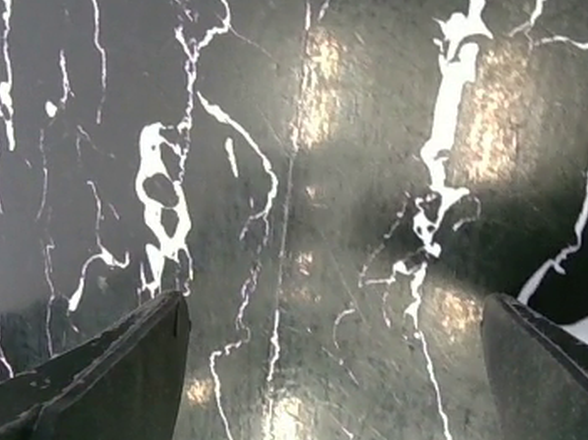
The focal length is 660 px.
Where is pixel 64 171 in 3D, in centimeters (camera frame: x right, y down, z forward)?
(-8.4, -1.8, 24.8)

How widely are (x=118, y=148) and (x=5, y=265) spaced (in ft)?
0.342

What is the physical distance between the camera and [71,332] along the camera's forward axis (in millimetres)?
271

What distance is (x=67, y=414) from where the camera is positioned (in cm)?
8.6

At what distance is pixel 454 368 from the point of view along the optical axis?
160mm

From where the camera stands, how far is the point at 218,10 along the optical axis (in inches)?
7.23

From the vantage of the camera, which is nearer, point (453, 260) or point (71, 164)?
point (453, 260)

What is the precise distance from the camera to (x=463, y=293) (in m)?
0.154

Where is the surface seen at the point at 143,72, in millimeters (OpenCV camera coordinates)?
(-47, -46, 209)

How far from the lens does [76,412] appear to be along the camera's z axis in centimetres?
8.8

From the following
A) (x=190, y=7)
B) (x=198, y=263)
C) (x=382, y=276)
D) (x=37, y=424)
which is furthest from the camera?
(x=198, y=263)

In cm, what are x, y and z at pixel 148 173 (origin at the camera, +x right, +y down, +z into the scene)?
(-4.7, -1.5, 21.8)

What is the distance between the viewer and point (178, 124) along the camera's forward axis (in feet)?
0.669

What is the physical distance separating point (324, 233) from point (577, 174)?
69 millimetres

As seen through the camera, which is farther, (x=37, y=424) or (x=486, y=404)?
(x=486, y=404)

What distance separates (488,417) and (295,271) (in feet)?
0.213

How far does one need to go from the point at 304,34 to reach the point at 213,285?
85 mm

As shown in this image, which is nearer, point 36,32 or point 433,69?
point 433,69

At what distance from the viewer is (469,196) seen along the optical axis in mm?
147

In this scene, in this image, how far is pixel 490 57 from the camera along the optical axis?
13.8cm

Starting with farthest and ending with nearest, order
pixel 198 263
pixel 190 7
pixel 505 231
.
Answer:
pixel 198 263, pixel 190 7, pixel 505 231

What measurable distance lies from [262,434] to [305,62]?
117 millimetres

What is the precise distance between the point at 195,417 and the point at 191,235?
6.7 cm
